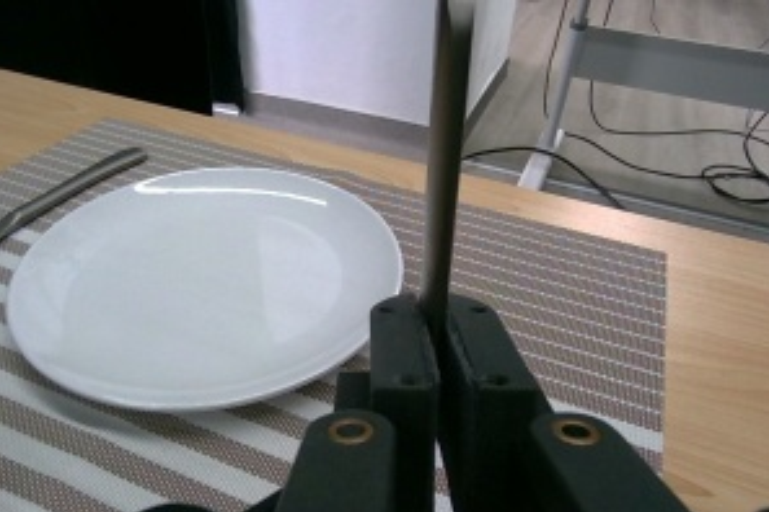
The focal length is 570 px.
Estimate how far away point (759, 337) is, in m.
0.302
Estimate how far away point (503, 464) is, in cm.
7.7
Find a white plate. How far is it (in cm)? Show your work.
Position in the image: (195, 290)
Edge pixels: (9, 313), (402, 264)
Span in pixels = √((402 − 9)² + (313 − 264)²) = 396 px
Real span ≈ 19.6 cm
Distance from the camera = focal length × real span ÷ span in pixels = 570 × 19.6 ÷ 396 = 28.2 cm
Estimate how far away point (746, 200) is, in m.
1.632
